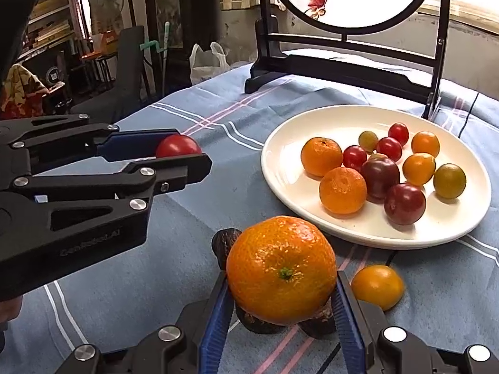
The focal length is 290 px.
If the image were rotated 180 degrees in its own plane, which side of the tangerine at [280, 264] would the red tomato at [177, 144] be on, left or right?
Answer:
Right.
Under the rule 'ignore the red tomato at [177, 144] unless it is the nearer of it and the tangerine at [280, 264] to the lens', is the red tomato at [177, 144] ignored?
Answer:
Yes.
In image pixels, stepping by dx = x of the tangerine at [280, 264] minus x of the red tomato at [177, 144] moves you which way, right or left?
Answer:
Right.
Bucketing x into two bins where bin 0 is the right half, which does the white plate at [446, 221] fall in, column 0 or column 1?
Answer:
Column 0.
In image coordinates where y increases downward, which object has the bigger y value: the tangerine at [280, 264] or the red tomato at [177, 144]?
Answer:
The tangerine.
